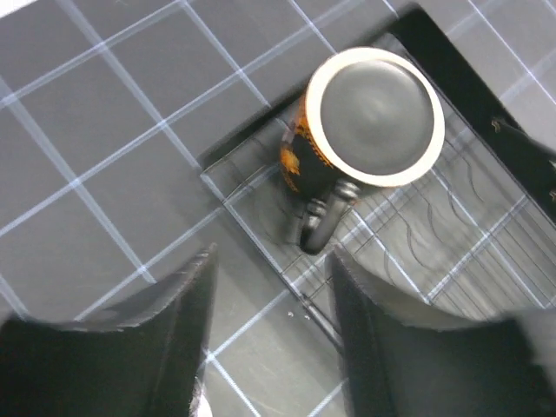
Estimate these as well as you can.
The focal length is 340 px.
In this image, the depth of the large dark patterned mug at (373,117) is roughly 24.5 centimeters.
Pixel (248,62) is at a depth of 38.4 centimeters.
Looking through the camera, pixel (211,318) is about 33.2 centimeters away.
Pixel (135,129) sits 35.0 centimeters from the camera.
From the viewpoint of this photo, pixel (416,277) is 37.2 centimeters away.
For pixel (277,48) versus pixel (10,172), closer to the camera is pixel (10,172).
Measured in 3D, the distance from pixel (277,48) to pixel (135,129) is 18.5 centimeters.
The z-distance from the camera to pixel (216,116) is 36.7 centimeters.
